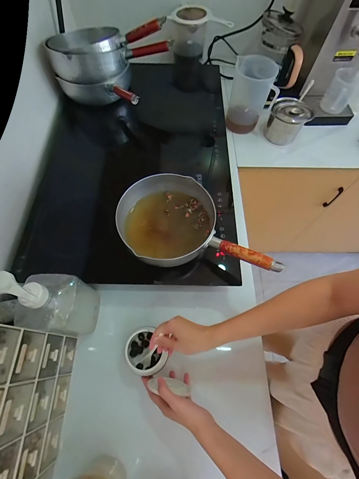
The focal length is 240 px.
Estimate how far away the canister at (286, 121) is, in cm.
86.8
